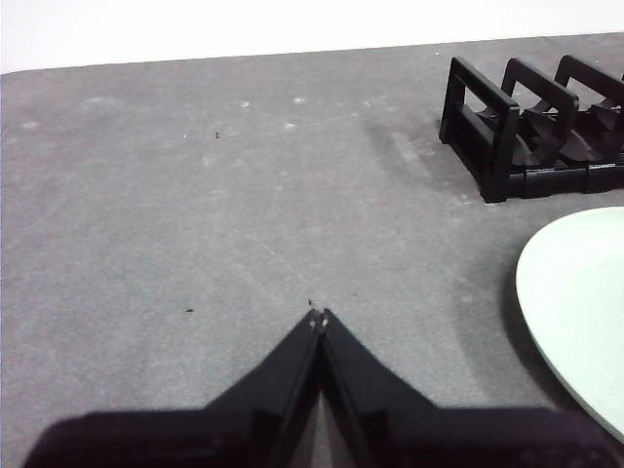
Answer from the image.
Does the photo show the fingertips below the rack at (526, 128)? Yep.
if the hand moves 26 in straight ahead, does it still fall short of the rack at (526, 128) Nope.
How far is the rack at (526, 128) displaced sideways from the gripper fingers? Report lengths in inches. 7.0 in right.
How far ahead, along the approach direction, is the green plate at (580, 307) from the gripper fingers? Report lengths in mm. 105 mm forward.
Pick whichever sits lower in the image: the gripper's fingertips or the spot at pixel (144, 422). The spot at pixel (144, 422).
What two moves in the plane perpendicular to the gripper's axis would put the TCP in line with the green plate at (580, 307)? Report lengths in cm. 14.6 cm right, 5.4 cm down.
